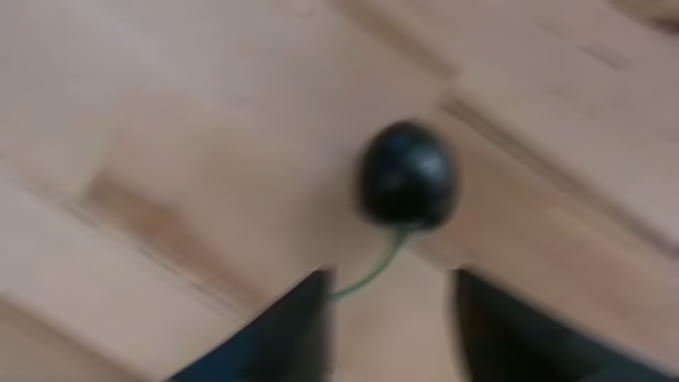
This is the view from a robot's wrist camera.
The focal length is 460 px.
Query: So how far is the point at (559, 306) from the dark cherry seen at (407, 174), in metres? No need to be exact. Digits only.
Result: 0.06
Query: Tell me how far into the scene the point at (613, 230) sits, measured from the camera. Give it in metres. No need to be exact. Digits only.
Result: 0.12
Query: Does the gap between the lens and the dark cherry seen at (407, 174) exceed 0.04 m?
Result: Yes
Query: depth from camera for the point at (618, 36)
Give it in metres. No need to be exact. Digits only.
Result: 0.11
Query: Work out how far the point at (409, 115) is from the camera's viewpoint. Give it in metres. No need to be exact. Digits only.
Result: 0.12
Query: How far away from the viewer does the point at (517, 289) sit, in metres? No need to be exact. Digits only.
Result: 0.13
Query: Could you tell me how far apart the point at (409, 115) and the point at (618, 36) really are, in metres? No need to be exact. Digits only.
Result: 0.05
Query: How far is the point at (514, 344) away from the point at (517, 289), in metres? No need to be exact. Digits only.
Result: 0.06
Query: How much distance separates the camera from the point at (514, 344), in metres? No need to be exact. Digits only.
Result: 0.07
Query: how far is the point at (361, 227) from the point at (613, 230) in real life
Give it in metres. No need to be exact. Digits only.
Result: 0.07
